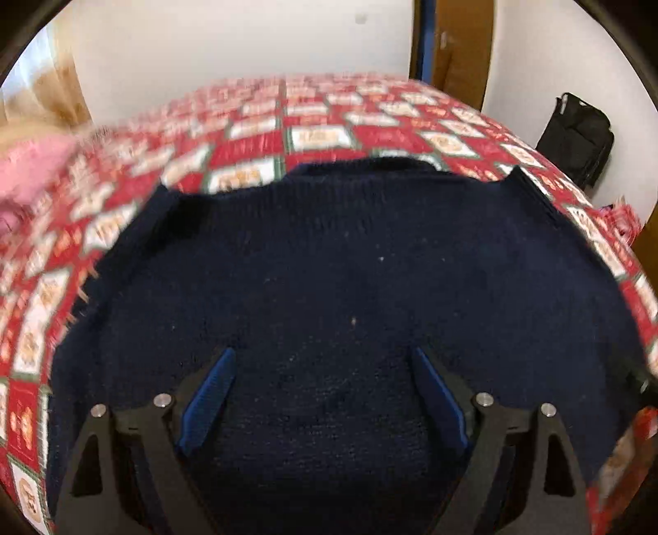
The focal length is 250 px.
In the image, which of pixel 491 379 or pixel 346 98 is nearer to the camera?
pixel 491 379

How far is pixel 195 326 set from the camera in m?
0.12

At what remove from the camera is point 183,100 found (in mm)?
713

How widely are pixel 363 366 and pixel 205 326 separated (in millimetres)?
79

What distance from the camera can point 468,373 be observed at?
0.10m

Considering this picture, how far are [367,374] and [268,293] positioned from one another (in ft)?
0.21

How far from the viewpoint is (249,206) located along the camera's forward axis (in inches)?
6.18

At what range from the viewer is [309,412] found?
91mm

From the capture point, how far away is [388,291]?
126 mm

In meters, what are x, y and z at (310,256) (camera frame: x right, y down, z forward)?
(-0.006, -0.013, 0.140)

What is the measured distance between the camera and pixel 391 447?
79 mm

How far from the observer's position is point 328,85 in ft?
1.94

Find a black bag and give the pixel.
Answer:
(575, 136)

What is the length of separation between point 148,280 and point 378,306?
14.1 cm

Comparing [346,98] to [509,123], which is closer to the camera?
[346,98]

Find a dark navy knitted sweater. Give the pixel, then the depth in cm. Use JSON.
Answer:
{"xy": [350, 288], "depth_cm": 12.7}

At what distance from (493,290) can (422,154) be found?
0.700 feet

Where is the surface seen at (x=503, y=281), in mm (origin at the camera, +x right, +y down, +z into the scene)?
(116, 1, 130)

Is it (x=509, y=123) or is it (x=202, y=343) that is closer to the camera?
(x=202, y=343)
